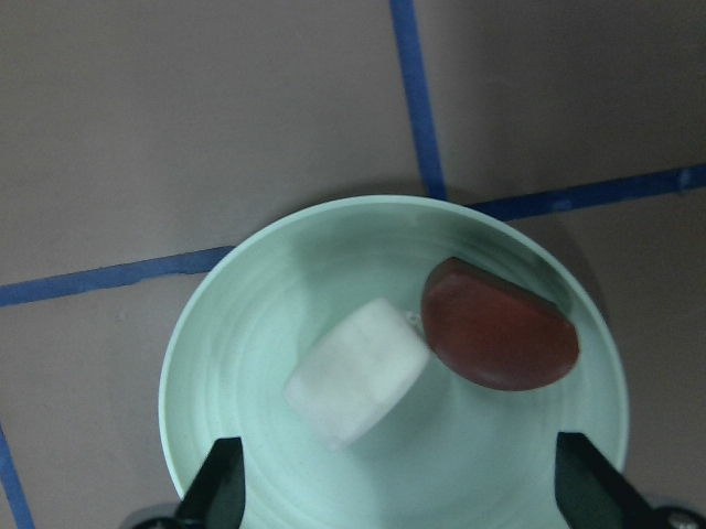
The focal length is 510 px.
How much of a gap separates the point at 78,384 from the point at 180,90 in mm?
149

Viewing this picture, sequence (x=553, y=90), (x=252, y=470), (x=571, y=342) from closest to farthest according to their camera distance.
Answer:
(x=571, y=342)
(x=553, y=90)
(x=252, y=470)

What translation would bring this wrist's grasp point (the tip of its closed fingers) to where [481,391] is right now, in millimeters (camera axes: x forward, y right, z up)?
(78, 46, -1)

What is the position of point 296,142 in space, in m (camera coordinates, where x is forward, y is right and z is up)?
(0.226, -0.026, 0.055)

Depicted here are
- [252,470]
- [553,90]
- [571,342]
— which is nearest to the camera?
[571,342]

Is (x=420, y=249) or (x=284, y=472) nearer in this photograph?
(x=420, y=249)

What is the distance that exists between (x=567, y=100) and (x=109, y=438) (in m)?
0.267

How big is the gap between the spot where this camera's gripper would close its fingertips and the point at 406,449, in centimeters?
9.0

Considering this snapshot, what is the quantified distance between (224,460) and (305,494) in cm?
13.3

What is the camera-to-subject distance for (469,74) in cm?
21.8

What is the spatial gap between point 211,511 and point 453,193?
0.529 feet

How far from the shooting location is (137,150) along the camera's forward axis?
22.9cm

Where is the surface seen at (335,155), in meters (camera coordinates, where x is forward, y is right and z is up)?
(0.226, -0.009, 0.049)

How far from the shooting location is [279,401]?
24.2 centimetres

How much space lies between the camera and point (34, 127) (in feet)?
0.752

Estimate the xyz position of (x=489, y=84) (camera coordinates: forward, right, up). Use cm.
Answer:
(21.8, 5.7, 7.8)

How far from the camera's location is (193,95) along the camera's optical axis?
224 millimetres

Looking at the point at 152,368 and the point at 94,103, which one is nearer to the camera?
the point at 94,103

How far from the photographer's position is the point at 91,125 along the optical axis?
8.98 inches

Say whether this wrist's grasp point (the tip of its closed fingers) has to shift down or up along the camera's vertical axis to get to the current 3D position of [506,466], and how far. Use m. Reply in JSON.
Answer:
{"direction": "down", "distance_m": 0.038}

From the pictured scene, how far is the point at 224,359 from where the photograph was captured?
23.5 centimetres

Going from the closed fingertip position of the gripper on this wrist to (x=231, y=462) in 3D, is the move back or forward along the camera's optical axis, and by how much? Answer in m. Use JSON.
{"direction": "back", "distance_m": 0.029}

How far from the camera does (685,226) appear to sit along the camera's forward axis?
8.84 inches

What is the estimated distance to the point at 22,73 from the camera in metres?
0.225

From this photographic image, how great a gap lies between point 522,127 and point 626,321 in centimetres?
10.0

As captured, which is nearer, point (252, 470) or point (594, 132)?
point (594, 132)

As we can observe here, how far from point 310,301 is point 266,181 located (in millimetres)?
58
